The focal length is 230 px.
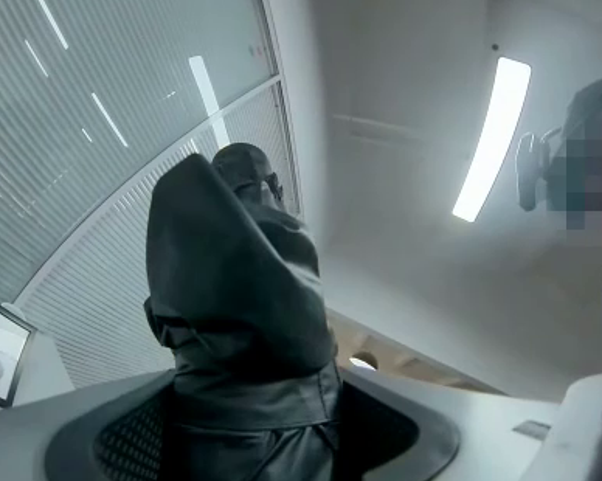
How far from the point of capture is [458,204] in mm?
1846

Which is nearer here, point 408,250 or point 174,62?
point 174,62

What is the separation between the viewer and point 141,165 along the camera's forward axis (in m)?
0.720

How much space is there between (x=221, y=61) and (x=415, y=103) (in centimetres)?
183.6

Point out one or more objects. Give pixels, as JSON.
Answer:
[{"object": "umbrella", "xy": [233, 315]}]

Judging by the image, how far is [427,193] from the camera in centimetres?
254.1

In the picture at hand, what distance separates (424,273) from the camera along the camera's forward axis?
9.322 feet

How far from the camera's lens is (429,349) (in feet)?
7.377

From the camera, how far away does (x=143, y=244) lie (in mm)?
832

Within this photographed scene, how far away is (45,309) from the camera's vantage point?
0.500 metres

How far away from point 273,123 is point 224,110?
1.427 feet

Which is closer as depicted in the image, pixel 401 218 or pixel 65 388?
pixel 65 388

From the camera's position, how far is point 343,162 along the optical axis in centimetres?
264.5

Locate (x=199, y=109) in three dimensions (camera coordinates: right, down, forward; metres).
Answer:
(-0.402, -0.560, 0.856)

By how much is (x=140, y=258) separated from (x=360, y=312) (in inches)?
91.66

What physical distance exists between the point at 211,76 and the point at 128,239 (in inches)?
30.41

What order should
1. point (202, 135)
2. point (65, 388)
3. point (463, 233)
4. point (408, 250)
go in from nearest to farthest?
1. point (65, 388)
2. point (202, 135)
3. point (463, 233)
4. point (408, 250)

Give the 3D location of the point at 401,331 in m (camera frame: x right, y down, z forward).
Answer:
(1.107, 0.956, 2.406)
